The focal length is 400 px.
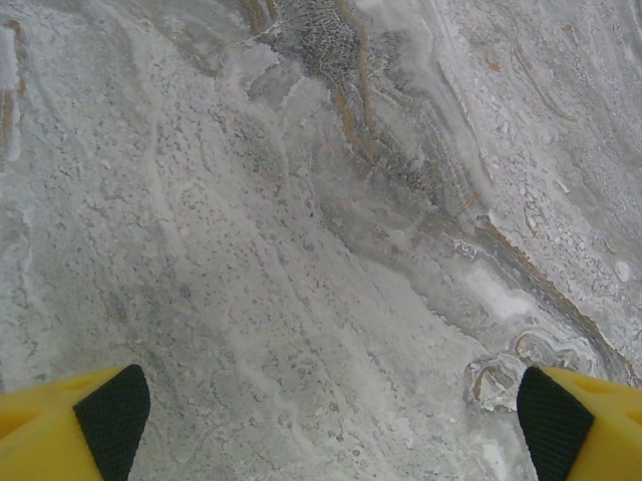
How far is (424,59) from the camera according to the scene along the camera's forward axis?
0.170m

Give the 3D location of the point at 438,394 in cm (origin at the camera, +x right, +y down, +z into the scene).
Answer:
(4.3, 5.8, 14.8)

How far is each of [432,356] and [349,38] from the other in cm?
13.0

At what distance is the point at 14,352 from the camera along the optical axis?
105 millimetres

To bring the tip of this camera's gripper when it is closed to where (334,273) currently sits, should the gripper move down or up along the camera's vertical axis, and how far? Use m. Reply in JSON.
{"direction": "up", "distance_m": 0.024}

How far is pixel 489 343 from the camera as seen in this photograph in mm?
160

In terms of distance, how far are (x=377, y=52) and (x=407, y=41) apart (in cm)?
1.7

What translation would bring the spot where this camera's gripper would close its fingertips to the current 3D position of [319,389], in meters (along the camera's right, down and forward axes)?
(-0.003, 0.015, 0.040)

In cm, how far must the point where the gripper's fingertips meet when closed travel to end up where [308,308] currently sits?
4.5

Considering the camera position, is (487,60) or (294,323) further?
(487,60)

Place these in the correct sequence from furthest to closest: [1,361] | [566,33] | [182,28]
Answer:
1. [566,33]
2. [182,28]
3. [1,361]

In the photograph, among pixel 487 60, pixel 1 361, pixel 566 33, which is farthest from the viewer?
pixel 566 33

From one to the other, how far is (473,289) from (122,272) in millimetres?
130

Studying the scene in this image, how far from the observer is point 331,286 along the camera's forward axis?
140mm

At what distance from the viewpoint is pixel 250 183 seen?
5.30 inches

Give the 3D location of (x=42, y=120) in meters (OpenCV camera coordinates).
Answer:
(-0.084, -0.036, 0.116)

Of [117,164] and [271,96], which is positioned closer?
[117,164]

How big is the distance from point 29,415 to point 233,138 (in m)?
0.096

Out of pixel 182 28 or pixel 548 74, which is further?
pixel 548 74

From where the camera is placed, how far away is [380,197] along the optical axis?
0.152m

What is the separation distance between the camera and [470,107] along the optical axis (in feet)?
0.574

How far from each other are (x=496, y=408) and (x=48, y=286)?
163 millimetres

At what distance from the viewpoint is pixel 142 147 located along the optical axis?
124mm

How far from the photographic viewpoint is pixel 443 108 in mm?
169

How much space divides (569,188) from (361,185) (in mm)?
112

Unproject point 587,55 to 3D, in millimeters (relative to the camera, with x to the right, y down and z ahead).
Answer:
(141, -100, 210)

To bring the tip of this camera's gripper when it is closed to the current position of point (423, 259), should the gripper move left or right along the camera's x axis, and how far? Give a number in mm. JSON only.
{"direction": "right", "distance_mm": 37}
